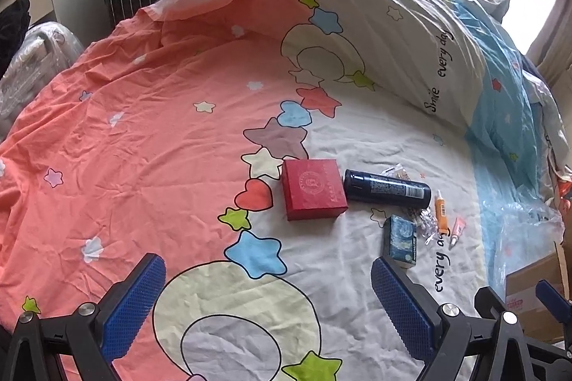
A grasp on the red box at <312, 184> requires a jaw opening of about 7cm.
Between the star-print duvet at <294, 40> and the bottle at <362, 186>, the lens is nearest to the bottle.
